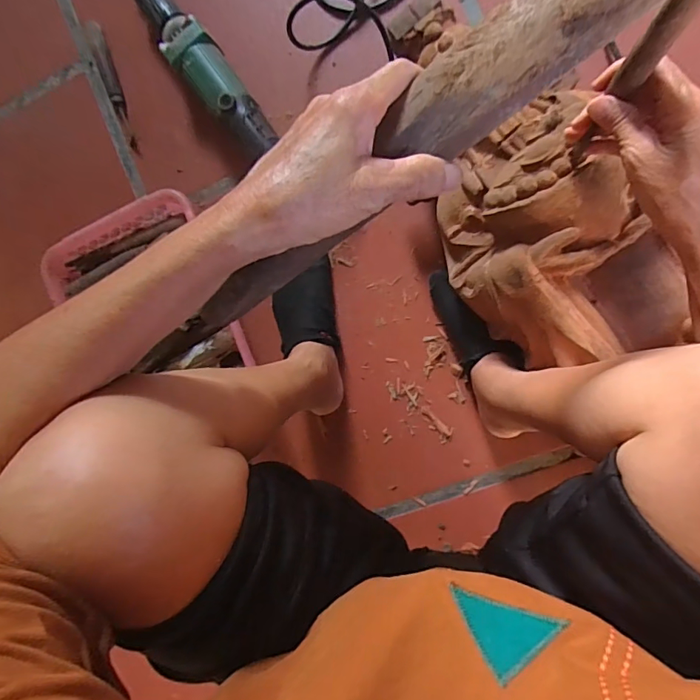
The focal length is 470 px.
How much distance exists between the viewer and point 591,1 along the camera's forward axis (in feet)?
0.731

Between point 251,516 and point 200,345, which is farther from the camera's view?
point 200,345

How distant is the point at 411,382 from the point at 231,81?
0.465 metres

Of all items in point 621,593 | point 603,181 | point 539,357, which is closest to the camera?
point 621,593

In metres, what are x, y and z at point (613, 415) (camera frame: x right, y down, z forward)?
(0.157, 0.039, 0.279)

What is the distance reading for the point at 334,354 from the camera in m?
0.627

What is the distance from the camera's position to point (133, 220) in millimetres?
625

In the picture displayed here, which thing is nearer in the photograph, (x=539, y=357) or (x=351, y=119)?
(x=351, y=119)

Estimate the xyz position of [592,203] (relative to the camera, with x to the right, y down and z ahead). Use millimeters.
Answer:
(222, -134, 428)

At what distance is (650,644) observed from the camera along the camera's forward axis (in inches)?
10.39

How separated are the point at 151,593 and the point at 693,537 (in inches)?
10.39

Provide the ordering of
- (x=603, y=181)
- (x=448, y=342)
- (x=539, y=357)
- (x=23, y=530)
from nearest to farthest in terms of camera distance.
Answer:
(x=23, y=530) → (x=603, y=181) → (x=539, y=357) → (x=448, y=342)

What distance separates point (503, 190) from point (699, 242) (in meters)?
0.178

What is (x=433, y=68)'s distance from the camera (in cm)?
25.1

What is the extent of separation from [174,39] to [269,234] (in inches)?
21.51

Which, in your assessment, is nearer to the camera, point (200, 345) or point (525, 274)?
point (525, 274)

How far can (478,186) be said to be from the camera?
0.503m

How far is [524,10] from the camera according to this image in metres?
0.235

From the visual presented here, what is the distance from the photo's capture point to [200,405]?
292mm

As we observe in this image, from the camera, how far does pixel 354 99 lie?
236mm

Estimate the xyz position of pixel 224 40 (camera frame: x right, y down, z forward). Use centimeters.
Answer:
(-17.1, -42.2, 63.6)

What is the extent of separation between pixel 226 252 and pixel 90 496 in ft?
0.429

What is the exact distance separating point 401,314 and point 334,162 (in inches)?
16.31
